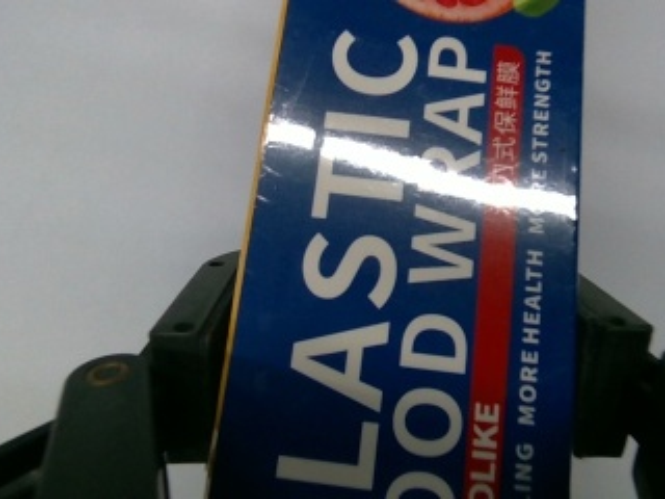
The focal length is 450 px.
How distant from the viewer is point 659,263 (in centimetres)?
12.5

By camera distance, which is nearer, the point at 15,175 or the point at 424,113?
the point at 424,113

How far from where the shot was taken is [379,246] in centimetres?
6.0

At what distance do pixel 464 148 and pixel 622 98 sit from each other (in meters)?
0.103

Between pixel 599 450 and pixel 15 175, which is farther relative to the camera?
pixel 15 175

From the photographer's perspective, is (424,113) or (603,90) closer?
(424,113)

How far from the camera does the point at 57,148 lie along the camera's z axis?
5.28 inches

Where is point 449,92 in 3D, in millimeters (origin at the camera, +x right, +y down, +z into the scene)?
(17, -22, 63)

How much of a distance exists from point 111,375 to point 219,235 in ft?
0.229

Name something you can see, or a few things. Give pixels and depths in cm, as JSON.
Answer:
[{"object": "plastic wrap box", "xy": [408, 258], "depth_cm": 5.9}]

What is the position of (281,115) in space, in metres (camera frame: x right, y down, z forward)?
(-0.007, -0.019, 0.064)

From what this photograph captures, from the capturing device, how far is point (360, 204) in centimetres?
6.1

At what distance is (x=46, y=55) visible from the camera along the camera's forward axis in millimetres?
139

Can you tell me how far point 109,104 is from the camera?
136mm

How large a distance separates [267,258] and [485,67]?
4.1 cm

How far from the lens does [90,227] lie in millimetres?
130

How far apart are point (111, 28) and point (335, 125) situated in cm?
11.5

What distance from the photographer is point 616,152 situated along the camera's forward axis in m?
0.130
